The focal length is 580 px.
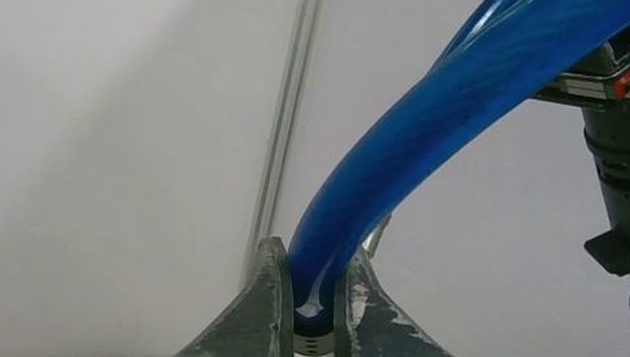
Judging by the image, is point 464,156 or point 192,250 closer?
point 464,156

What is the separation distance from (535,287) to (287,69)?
514 mm

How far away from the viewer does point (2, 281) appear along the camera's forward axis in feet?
2.23

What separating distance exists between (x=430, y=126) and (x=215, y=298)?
0.92 meters

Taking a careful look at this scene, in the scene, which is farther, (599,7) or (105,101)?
(105,101)

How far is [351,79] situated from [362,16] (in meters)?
0.10

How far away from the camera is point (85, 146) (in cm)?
72.3

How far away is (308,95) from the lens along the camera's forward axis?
965 mm

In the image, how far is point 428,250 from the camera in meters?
0.83

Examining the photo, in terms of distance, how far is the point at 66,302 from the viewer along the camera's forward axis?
2.467 feet

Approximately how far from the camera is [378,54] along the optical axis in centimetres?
89.1

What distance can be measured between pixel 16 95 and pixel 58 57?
6.5 cm

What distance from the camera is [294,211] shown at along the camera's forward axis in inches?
38.36

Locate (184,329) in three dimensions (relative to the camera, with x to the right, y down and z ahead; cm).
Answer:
(-21.0, 24.2, 93.2)

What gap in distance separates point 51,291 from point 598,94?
695 mm

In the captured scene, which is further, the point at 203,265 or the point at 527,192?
the point at 203,265

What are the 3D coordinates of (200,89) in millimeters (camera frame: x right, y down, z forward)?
(-165, -129, 840)

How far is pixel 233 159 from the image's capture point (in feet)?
3.04

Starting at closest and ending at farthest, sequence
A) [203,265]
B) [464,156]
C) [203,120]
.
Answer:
1. [464,156]
2. [203,120]
3. [203,265]

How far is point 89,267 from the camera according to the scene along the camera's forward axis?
76.8 centimetres

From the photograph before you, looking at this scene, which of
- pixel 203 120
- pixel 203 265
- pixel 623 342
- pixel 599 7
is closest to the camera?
pixel 599 7

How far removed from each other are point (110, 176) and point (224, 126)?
199mm

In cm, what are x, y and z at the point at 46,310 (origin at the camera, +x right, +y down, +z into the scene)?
(-33.9, 16.7, 73.4)
